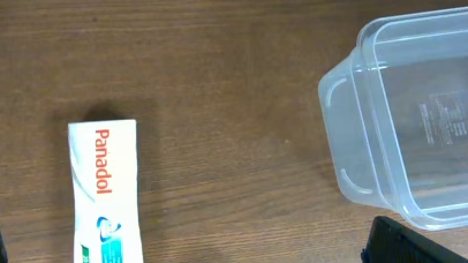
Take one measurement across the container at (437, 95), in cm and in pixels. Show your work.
True size ≈ 13.4 cm
Edges: (433, 11), (460, 225)
Size in pixels = sqrt((460 - 433)^2 + (225 - 11)^2) = 216 px
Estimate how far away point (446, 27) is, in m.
0.252
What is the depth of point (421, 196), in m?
0.318
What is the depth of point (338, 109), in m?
0.298
